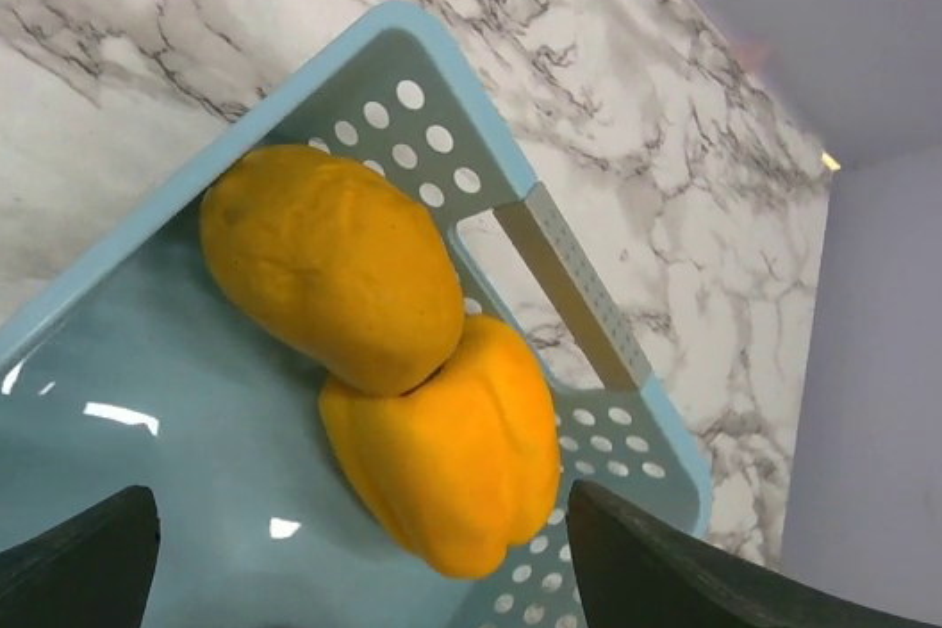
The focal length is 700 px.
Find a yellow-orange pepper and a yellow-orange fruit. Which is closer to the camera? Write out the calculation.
Yellow-orange pepper: at (464, 446), depth ≈ 21.3 cm
Yellow-orange fruit: at (330, 259), depth ≈ 17.9 cm
Compare the depths: 17.9 < 21.3
Closer: yellow-orange fruit
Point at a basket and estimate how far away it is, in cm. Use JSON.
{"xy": [81, 491], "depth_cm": 20.9}
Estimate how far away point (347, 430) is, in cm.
22.9
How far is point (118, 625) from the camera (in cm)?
12.4
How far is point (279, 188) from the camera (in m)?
0.187
